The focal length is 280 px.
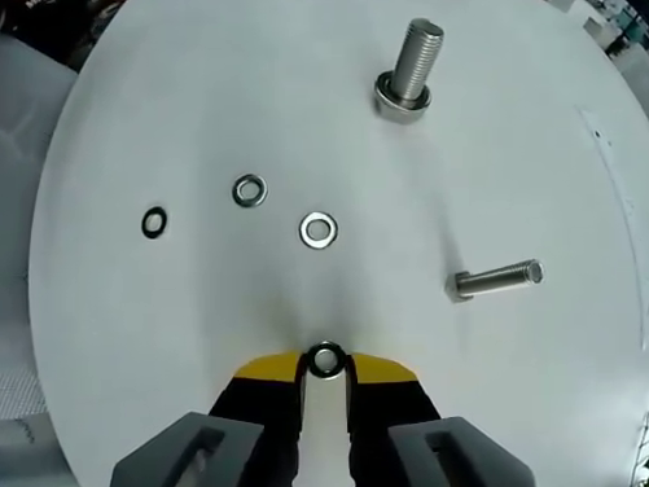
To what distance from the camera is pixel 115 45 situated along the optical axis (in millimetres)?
180

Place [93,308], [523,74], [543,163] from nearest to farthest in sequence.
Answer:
[93,308] → [543,163] → [523,74]

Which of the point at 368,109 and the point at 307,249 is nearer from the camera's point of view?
the point at 307,249

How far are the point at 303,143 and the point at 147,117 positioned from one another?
12.1cm

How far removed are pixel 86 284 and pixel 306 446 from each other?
0.526ft

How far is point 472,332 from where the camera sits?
0.126 meters

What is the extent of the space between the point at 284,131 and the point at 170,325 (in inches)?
4.94

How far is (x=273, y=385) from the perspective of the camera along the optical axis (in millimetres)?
76

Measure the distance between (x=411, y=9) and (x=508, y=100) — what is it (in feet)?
0.461

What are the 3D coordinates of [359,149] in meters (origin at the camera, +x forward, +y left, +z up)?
(0.148, -0.020, 0.053)

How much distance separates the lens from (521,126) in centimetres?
16.3

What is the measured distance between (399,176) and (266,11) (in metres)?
0.210

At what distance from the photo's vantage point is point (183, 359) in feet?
0.387

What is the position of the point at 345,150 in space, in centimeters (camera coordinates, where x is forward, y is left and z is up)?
(14.8, -1.2, 5.2)

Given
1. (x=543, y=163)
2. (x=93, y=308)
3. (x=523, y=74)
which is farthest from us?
(x=523, y=74)

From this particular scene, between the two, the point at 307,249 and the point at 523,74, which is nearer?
the point at 307,249

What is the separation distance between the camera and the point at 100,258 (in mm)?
128

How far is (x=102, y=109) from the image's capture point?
6.12 inches

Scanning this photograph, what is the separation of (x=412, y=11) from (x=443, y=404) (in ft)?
1.095

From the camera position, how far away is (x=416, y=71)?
11.9cm

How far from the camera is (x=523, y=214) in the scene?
144mm

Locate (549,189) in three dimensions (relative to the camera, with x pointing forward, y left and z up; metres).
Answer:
(0.150, -0.168, 0.038)

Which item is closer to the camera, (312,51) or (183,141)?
(183,141)
